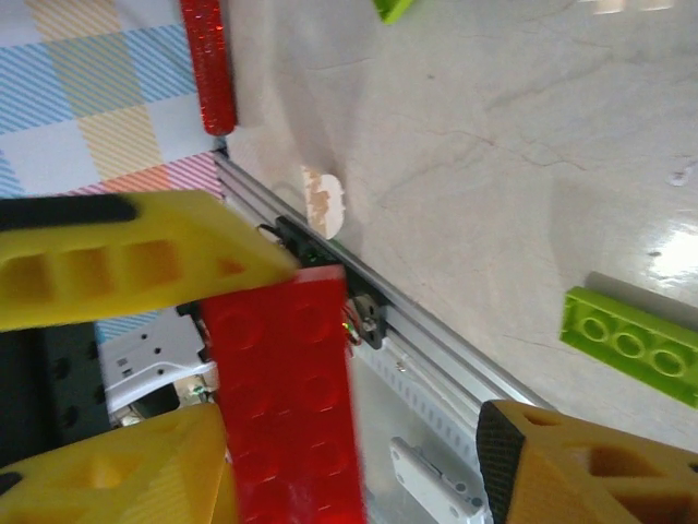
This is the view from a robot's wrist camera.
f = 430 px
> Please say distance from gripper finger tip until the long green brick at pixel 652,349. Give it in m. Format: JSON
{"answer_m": 0.167}
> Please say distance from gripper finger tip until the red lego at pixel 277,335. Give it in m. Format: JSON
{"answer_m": 0.025}
